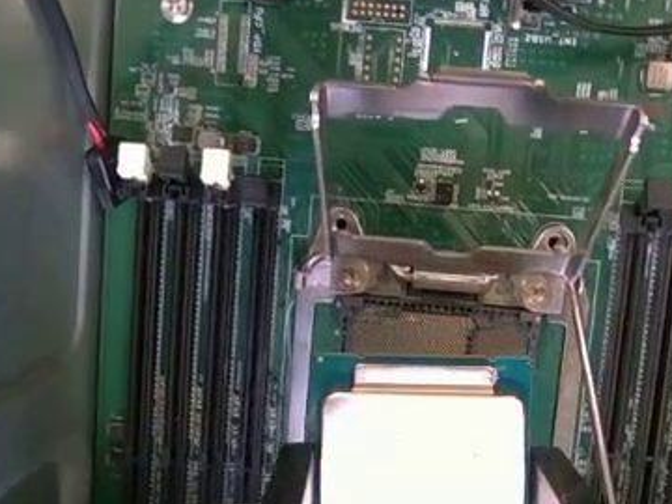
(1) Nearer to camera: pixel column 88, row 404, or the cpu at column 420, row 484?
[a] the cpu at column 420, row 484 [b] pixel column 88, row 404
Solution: [a]
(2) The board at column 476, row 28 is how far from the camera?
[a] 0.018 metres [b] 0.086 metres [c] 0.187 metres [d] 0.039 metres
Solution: [c]
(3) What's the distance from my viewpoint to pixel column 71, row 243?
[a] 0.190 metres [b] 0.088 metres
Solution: [a]
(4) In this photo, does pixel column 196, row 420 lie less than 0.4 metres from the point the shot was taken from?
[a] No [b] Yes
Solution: [b]
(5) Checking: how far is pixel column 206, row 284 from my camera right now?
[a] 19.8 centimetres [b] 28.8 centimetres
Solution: [a]
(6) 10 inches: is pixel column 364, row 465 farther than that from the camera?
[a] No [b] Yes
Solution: [a]
